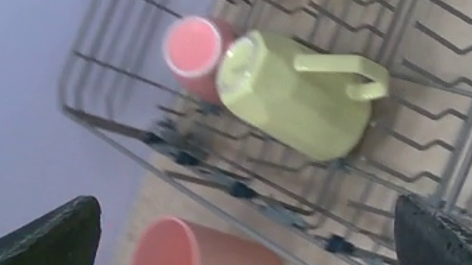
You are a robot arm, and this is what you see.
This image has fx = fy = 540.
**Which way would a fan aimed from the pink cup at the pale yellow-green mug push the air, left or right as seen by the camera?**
Right

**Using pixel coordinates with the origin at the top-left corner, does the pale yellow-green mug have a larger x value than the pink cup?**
Yes

